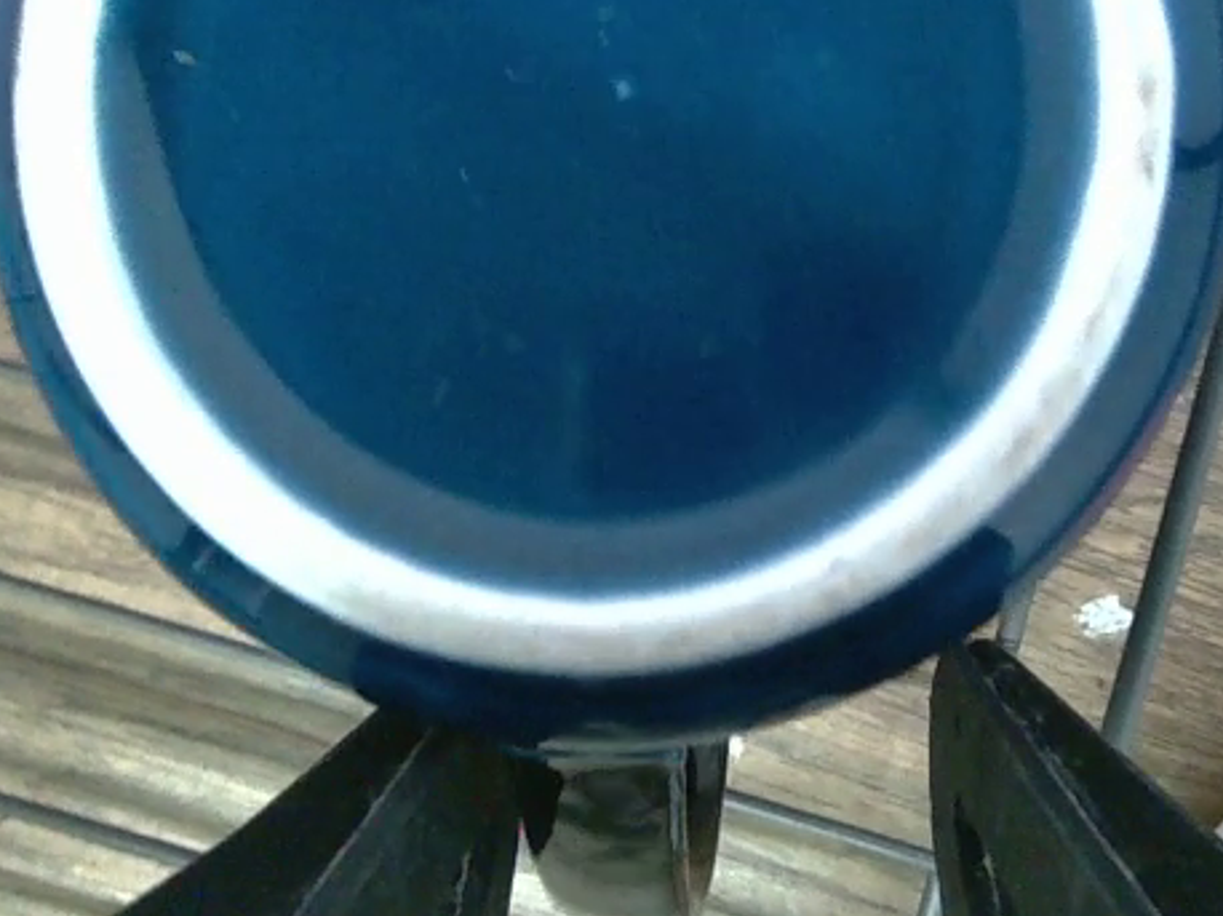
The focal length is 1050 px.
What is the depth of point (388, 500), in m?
0.063
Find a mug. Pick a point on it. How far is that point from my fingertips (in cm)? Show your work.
Where the fingertips would meet: pixel (727, 701), depth ≈ 9.5 cm
Mug: pixel (612, 158), depth ≈ 6.7 cm
Forward = object depth - fingertip depth = 6.7 - 9.5 = -2.8 cm
Right of the fingertips ≈ -0.8 cm
Down from the fingertips ≈ -4.5 cm
Total distance = √(forward² + right² + down²) = √((-2.8)² + (-0.8)² + (-4.5)²) = 5.4 cm
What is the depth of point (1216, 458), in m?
0.166
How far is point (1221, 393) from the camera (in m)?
0.165
